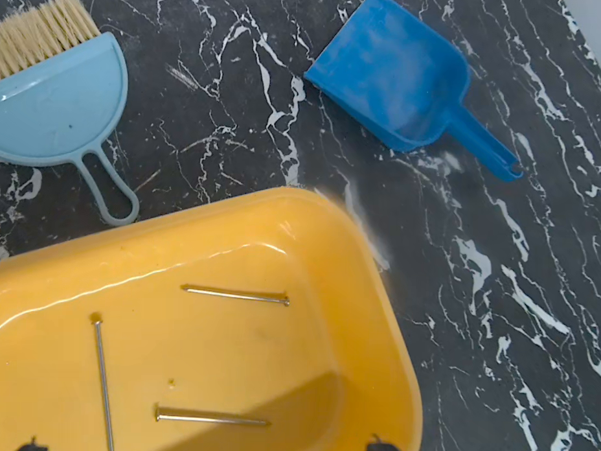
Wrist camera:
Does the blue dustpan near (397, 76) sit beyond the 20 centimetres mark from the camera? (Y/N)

Y

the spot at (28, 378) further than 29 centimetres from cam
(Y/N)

N

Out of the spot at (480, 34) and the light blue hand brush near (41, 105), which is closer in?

the light blue hand brush near (41, 105)

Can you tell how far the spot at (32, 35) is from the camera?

about 25.9 centimetres

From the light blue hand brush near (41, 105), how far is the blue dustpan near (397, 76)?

about 28.2 centimetres

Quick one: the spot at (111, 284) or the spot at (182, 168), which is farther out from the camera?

the spot at (182, 168)

